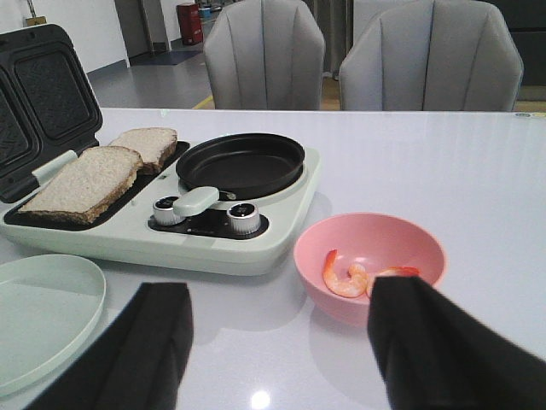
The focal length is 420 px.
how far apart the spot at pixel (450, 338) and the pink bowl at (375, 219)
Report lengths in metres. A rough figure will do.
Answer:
approximately 0.35 metres
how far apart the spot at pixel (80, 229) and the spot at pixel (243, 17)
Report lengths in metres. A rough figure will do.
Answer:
approximately 1.48 metres
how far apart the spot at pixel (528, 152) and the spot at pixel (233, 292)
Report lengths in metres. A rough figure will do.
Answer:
approximately 0.52 metres
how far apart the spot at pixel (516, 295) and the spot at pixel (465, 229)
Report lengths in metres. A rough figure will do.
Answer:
approximately 0.11 metres
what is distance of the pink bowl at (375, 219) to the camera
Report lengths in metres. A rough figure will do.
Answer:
approximately 0.43 metres
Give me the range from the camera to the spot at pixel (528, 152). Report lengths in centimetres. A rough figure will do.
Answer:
approximately 66 centimetres
